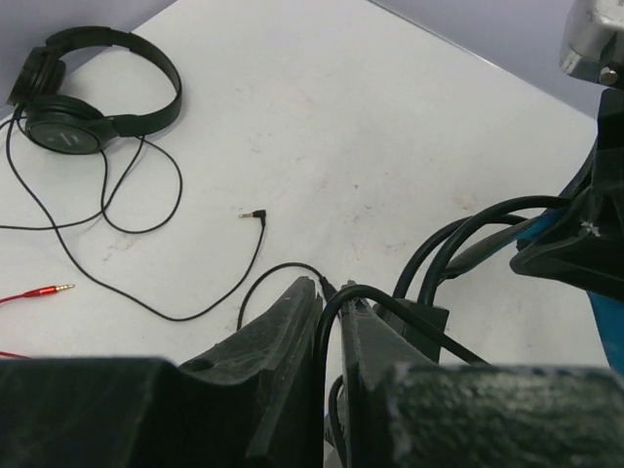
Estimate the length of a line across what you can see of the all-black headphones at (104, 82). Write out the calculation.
Physical size ≈ 17.2 cm
Endpoints: (24, 110), (170, 60)
Size in pixels = √((170 - 24)² + (110 - 60)²) = 154 px
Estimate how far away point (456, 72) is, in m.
0.603
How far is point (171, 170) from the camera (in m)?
0.461
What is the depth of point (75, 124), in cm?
40.1
